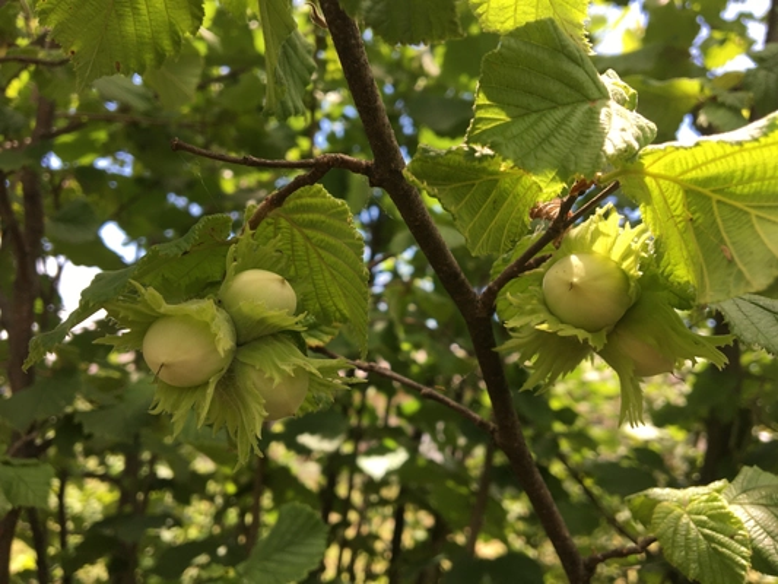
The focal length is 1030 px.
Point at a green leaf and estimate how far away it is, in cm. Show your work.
Location: (153, 272)
Endpoints: (29, 343), (231, 229)
Span in pixels = √((231 − 29)² + (343 − 229)²) = 232 px
Real span ≈ 4.6 cm
Depth = focal length × real span / span in pixels = 1030 × 4.6 / 232 = 20.4 cm
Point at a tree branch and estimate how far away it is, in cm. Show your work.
Location: (415, 387)
Endpoints: (314, 348), (495, 427)
Span in pixels = √((495 − 314)² + (427 − 348)²) = 197 px
Real span ≈ 4.6 cm
Depth = focal length × real span / span in pixels = 1030 × 4.6 / 197 = 24.1 cm
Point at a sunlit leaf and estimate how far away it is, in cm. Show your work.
Location: (553, 107)
Endpoints: (482, 64), (634, 154)
Span in pixels = √((634 − 482)² + (154 − 64)²) = 177 px
Real span ≈ 3.0 cm
Depth = focal length × real span / span in pixels = 1030 × 3.0 / 177 = 17.5 cm
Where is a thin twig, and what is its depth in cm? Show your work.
Location: (279, 164)
Endpoints: (171, 148), (370, 167)
Span in pixels = √((370 − 171)² + (167 − 148)²) = 200 px
Real span ≈ 3.8 cm
Depth = focal length × real span / span in pixels = 1030 × 3.8 / 200 = 19.6 cm
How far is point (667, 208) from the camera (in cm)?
18.3
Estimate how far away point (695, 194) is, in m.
0.181
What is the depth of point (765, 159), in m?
0.175
